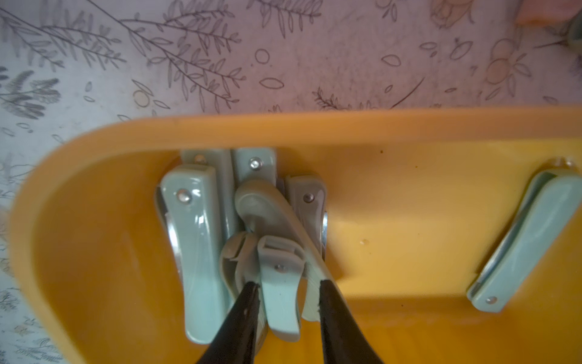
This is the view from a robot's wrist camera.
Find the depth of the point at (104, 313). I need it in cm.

Around 8.4 cm.

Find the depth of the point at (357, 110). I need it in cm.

Around 10.0 cm.

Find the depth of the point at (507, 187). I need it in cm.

Around 11.4 cm.

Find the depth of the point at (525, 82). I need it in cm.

Around 9.5 cm.

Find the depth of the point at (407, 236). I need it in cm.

Around 12.6 cm.

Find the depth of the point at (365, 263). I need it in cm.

Around 13.3 cm.

